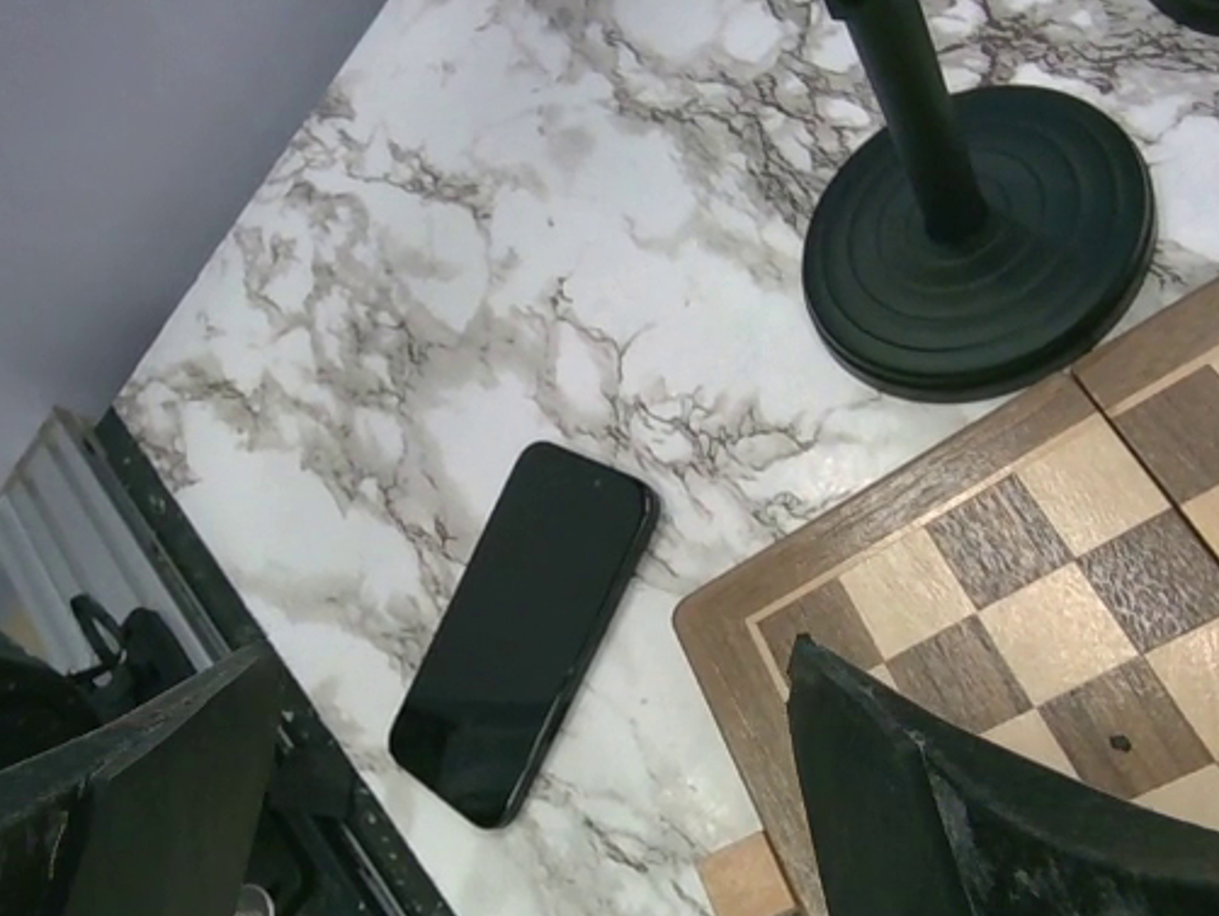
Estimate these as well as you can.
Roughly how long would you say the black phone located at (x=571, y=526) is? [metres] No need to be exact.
It's 0.14 metres long.

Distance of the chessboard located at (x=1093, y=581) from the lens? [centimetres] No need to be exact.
I'd say 26 centimetres.

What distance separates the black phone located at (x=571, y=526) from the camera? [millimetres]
Estimated at 376 millimetres.

